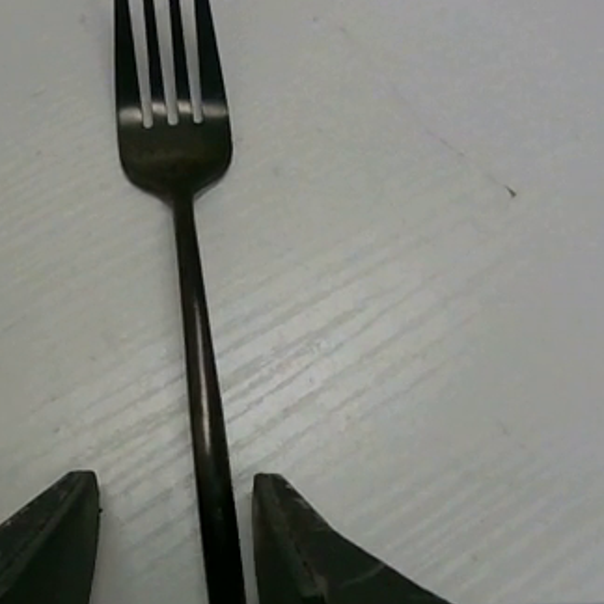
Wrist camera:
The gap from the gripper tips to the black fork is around 8 centimeters.
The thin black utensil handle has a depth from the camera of 15 centimeters.
